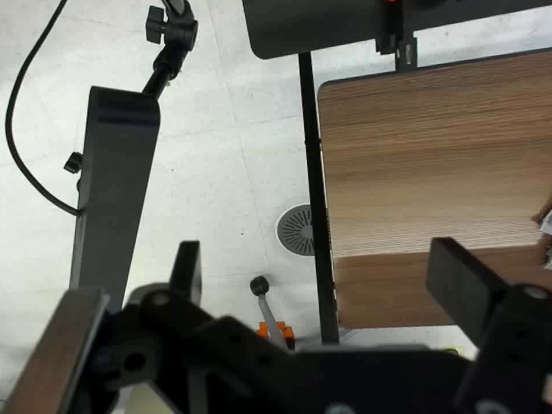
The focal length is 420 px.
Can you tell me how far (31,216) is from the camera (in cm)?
166.0

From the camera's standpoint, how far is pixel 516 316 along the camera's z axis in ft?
0.34

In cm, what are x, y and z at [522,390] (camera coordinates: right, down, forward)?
(4.3, 3.2, 7.6)

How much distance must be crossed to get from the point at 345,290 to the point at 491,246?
244 mm

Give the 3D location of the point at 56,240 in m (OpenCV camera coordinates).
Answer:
(-0.925, 0.140, 1.722)

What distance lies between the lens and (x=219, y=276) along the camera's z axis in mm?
1768

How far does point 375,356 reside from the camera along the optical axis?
0.10 meters

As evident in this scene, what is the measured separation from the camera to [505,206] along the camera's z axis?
25.56 inches

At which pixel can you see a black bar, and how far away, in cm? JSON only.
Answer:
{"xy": [317, 201], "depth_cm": 69.3}

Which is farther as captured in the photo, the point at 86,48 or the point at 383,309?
the point at 86,48

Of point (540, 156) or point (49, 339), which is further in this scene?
point (540, 156)

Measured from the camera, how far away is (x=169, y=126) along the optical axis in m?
1.42

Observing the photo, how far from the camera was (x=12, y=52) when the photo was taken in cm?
129.9

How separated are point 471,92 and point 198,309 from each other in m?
0.56

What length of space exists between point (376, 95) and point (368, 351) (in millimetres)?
519

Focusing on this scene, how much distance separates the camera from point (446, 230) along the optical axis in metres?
0.68

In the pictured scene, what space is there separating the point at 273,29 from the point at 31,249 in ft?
5.41
